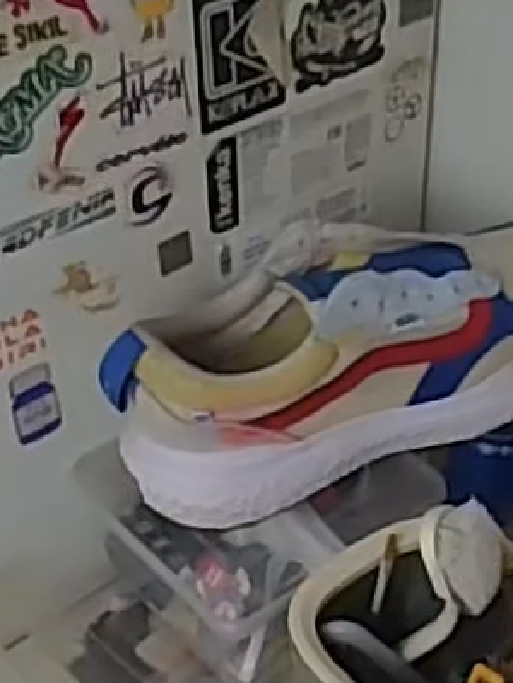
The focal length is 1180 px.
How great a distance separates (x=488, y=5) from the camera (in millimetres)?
697

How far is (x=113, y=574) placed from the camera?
0.709m

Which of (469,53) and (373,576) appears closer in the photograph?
(373,576)

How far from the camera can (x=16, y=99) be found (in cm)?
55.6

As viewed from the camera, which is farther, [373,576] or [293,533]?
[293,533]

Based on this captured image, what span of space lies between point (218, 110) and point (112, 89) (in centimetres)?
7.1

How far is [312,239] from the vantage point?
2.117 feet

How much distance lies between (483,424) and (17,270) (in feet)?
0.839

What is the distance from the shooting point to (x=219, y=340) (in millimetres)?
651

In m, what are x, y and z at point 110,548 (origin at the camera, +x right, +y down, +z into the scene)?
(-0.087, 0.124, 0.703)

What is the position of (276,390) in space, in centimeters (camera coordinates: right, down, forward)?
(1.0, 2.5, 59.5)

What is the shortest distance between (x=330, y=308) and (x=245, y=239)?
0.396 feet

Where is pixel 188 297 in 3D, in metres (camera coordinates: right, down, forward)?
(-0.038, -0.024, 0.686)

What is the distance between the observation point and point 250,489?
2.003 feet

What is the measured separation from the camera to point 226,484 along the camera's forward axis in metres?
0.607

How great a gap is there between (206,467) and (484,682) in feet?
0.629

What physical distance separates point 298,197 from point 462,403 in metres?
0.168

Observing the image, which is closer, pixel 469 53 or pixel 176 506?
pixel 176 506

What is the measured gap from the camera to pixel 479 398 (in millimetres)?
628

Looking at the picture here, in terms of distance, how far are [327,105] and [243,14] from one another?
91 mm

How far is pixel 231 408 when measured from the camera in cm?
59.3
